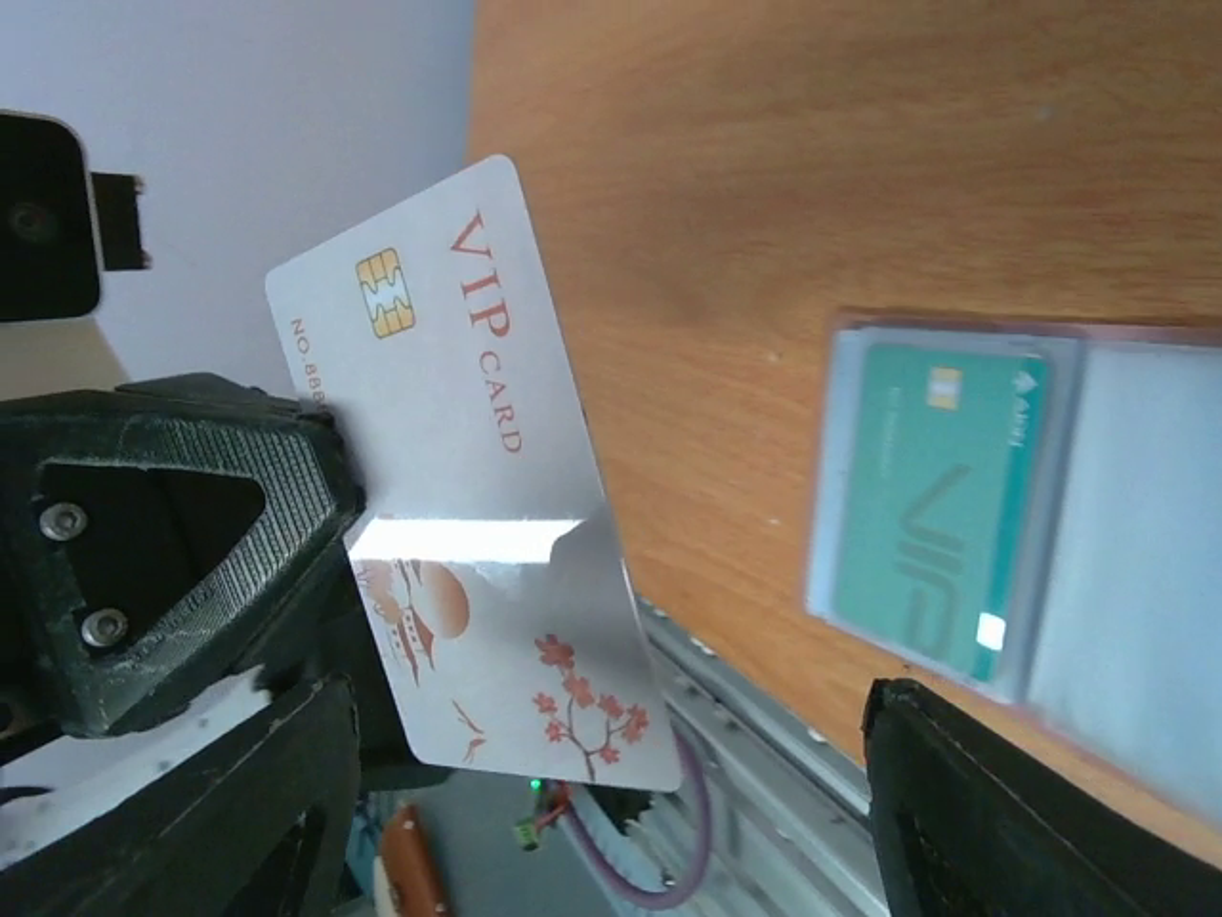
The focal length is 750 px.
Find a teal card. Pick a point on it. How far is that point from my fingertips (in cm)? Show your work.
Where the fingertips would meet: at (610, 719), depth ≈ 9.5 cm
Teal card: at (948, 421), depth ≈ 20.2 cm
Forward = object depth - fingertip depth = 20.2 - 9.5 = 10.7 cm
Right of the fingertips ≈ 9.2 cm
Down from the fingertips ≈ -4.2 cm
Total distance = sqrt(forward^2 + right^2 + down^2) = sqrt(10.7^2 + 9.2^2 + (-4.2)^2) = 14.7 cm
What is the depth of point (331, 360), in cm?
11.5
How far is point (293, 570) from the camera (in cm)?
12.1
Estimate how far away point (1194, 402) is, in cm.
15.3
